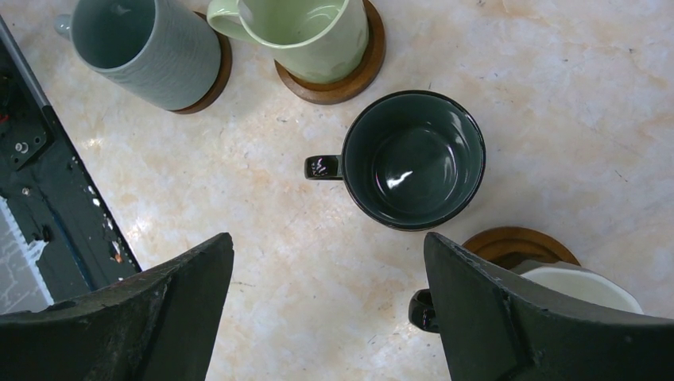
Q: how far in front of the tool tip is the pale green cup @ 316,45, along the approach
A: Still 15.5 cm.
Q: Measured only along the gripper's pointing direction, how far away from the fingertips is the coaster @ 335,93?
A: Looks like 19.7 cm.
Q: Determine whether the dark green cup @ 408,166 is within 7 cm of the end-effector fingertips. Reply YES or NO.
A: NO.
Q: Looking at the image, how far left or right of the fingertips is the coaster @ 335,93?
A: Something like 0.3 cm to the right.
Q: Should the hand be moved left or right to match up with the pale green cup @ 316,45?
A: It's left for the pale green cup @ 316,45.
